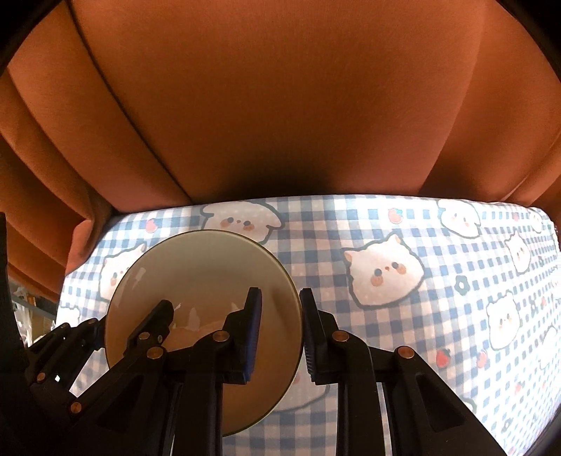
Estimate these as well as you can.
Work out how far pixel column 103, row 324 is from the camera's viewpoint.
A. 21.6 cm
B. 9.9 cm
B.
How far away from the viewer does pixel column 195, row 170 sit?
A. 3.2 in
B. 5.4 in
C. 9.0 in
C.
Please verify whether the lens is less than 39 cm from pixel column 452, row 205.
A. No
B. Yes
B.
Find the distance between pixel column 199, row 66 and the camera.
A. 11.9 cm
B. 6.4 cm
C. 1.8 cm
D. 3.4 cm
A.
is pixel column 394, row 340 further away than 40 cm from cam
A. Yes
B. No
B.
